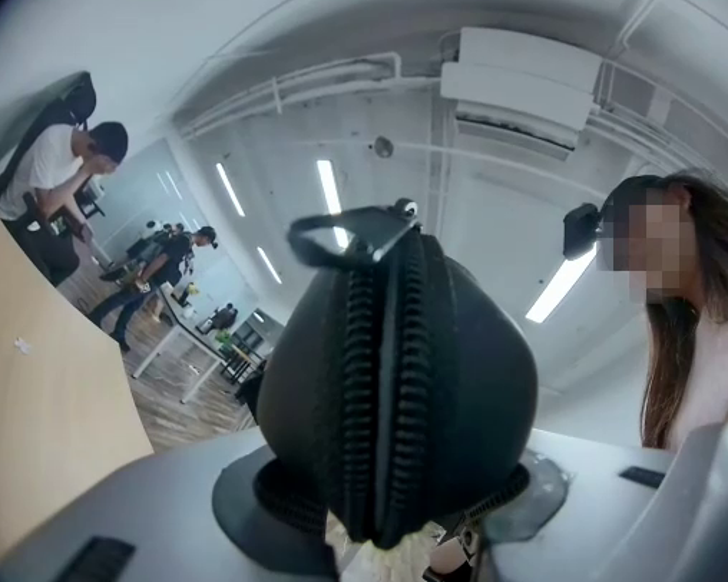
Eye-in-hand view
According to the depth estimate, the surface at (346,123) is 8 feet from the camera.
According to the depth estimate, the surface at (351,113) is 8 feet from the camera.
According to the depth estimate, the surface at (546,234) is 6 feet from the camera.
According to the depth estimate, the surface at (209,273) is 14 feet from the camera.
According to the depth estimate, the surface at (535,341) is 8 feet from the camera.
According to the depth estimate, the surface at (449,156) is 6 feet from the camera.
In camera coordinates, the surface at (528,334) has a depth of 8 feet.
